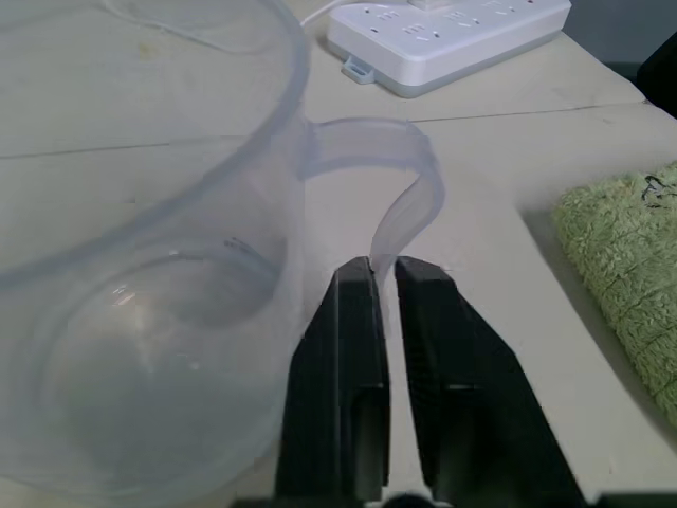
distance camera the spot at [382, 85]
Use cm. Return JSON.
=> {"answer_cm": 27.4}
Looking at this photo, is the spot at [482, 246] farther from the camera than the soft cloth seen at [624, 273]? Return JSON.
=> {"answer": true}
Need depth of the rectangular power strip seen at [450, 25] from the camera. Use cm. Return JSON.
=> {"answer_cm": 29.6}
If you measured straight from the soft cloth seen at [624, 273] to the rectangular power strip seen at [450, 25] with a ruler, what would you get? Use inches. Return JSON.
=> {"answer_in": 8.8}
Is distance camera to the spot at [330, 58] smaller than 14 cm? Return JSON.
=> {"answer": false}
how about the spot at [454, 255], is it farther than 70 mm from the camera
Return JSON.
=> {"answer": true}
